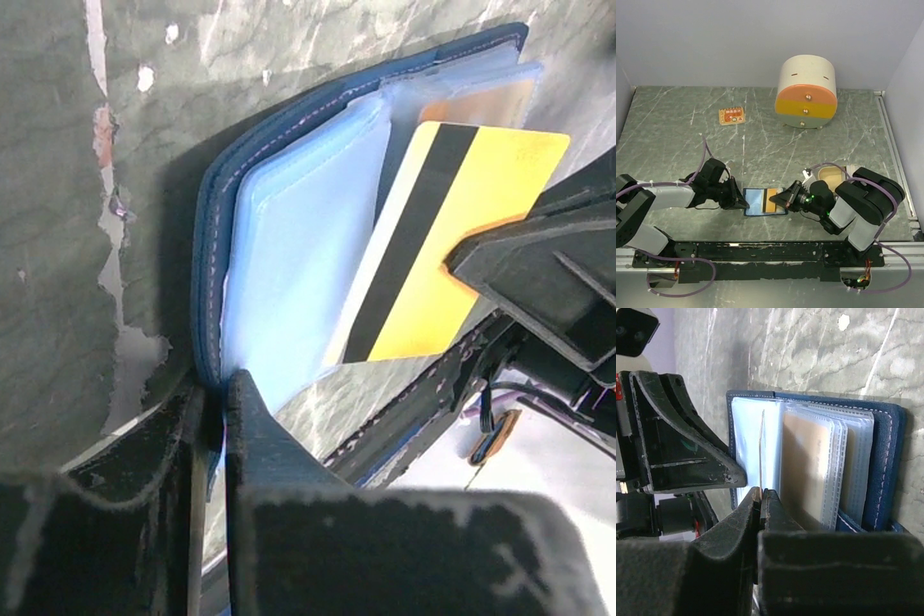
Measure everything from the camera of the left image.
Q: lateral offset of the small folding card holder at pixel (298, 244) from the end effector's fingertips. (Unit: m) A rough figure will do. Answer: I'd say 0.02 metres to the right.
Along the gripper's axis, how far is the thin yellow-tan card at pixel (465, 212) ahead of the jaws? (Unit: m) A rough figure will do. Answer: The thin yellow-tan card at pixel (465, 212) is 0.05 metres ahead.
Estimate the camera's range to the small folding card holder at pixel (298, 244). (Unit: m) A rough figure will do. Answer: Roughly 0.13 metres from the viewpoint.
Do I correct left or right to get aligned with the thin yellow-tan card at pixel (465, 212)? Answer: The thin yellow-tan card at pixel (465, 212)? right.
